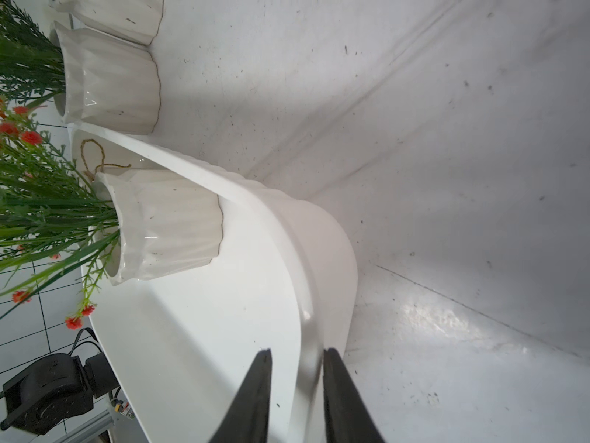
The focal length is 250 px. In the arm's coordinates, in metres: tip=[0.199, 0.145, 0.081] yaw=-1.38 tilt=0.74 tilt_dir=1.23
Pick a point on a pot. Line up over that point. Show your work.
Pot: at (170, 216)
Spot straight below the gripper: (342, 324)
Offset right in the image ≈ -0.144 m
Offset up in the image ≈ 0.042 m
Image right, in the arm's axes = (cos(yaw), sin(yaw)) = (cos(-1.38), sin(-1.38)) = (0.190, -0.982)
Image up, in the arm's axes = (-sin(yaw), cos(yaw)) = (0.982, 0.190)
Move = offset right · image right + offset up · image up = -0.144 · (0.190, -0.982) + 0.042 · (0.982, 0.190) = (0.014, 0.149) m
New position = tip + move = (0.199, 0.145) + (0.014, 0.149) = (0.213, 0.294) m
Distance to move = √(0.014² + 0.149²) = 0.150 m
Lined up to begin with (within 0.02 m)? 0.150 ≥ 0.02, so no
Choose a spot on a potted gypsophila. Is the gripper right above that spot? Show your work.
Potted gypsophila: at (30, 213)
Spot straight below the gripper: (342, 324)
Offset right in the image ≈ -0.188 m
Offset up in the image ≈ 0.045 m
Image right, in the arm's axes = (cos(yaw), sin(yaw)) = (cos(-1.38), sin(-1.38)) = (0.190, -0.982)
Image up, in the arm's axes = (-sin(yaw), cos(yaw)) = (0.982, 0.190)
Move = offset right · image right + offset up · image up = -0.188 · (0.190, -0.982) + 0.045 · (0.982, 0.190) = (0.008, 0.193) m
New position = tip + move = (0.199, 0.145) + (0.008, 0.193) = (0.207, 0.338) m
Distance to move = √(0.008² + 0.193²) = 0.193 m
Lined up (within 0.02 m)? 0.193 ≥ 0.02, so no
